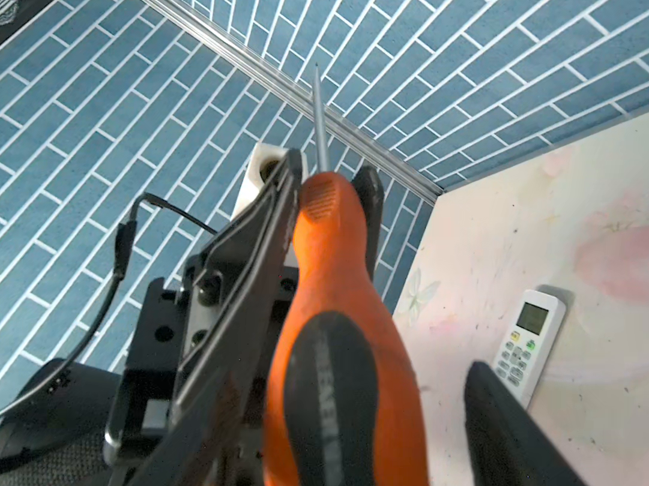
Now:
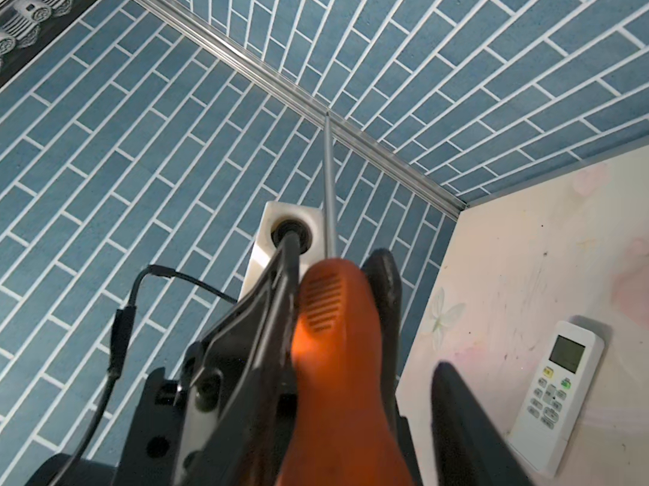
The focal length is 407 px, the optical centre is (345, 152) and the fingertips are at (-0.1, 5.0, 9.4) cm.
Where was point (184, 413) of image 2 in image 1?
[188, 307]
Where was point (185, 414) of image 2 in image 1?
[189, 307]
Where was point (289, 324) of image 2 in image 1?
[292, 216]
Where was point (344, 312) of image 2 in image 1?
[338, 207]
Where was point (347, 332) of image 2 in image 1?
[341, 220]
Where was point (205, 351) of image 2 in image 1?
[204, 259]
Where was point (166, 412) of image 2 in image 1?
[169, 308]
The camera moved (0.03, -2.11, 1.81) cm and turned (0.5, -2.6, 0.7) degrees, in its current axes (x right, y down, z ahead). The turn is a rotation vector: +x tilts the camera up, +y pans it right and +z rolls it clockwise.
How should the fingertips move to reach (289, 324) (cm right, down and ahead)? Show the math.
Match in image 1: (292, 216)
Lens distortion: small
Without the rotation = (292, 216) rotated by (-0.5, 2.6, -0.7) degrees = (311, 220)
Parallax in y = 220 − 324 = -104 px
Pixels from centre = 220 − 152 = 68 px
Depth = (focal length × move down − pixels from centre × move ahead) ÷ parallax = (407 × (-2.11) − 68 × 1.81) ÷ (-104) = (-858.77 − 123.08) ÷ (-104) = -981.85 ÷ (-104) = 9.4 cm
Right of the camera ≈ -1.3 cm
Down from the camera ≈ 3.7 cm
Offset = (right, down, depth) − fingertips = (-1.3, 3.7, 9.4) − (-0.1, 5.0, 9.4) = (-1.2, -1.3, 0.0) cm
Between the fingers? maybe
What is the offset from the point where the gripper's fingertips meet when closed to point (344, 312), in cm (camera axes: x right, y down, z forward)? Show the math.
Match in image 1: (338, 207)
Lens distortion: small
Without the rotation = (338, 207) rotated by (-0.5, 2.6, -0.7) degrees = (357, 211)
Parallax in y = 211 − 312 = -101 px
Pixels from centre = 211 − 152 = 59 px
Depth = (focal length × move down − pixels from centre × move ahead) ÷ parallax = (407 × (-2.11) − 59 × 1.81) ÷ (-101) = (-858.77 − 106.79) ÷ (-101) = -965.56 ÷ (-101) = 9.6 cm
Right of the camera ≈ 0.0 cm
Down from the camera ≈ 3.5 cm
Offset = (right, down, depth) − fingertips = (0.0, 3.5, 9.6) − (-0.1, 5.0, 9.4) = (0.1, -1.5, 0.2) cm
Between the fingers? maybe
